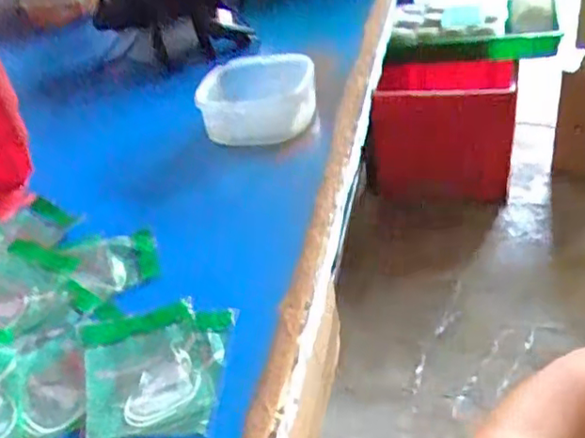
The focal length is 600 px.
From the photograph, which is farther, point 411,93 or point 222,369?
point 411,93

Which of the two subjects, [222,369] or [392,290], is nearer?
[222,369]

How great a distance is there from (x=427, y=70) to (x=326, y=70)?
2.160 feet

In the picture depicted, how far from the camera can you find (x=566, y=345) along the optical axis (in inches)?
53.22

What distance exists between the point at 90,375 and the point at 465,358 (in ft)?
3.561

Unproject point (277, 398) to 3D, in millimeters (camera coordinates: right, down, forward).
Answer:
(-12, 149, 500)

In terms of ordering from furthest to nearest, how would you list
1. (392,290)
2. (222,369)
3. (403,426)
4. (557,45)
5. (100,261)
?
(557,45) > (392,290) > (403,426) > (100,261) > (222,369)

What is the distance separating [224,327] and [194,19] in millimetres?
786

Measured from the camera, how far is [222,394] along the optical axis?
50.0 cm

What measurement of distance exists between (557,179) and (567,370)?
57.79 inches

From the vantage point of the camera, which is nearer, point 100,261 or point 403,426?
point 100,261

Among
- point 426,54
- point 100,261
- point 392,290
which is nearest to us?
point 100,261

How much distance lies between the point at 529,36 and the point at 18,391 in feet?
5.338

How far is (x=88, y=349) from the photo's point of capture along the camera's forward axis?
55.1 centimetres

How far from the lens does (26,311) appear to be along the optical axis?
0.616 m

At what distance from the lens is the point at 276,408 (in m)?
0.495

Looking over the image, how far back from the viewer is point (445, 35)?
1.989 meters

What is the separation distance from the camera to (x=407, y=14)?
2.256 m

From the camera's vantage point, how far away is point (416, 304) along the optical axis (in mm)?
1433

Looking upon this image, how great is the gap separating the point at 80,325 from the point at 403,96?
1.425 metres

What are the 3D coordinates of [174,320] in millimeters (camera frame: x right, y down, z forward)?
(-113, 97, 577)

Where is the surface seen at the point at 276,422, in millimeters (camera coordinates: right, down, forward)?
(-13, 166, 489)

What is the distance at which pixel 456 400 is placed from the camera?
51.00 inches
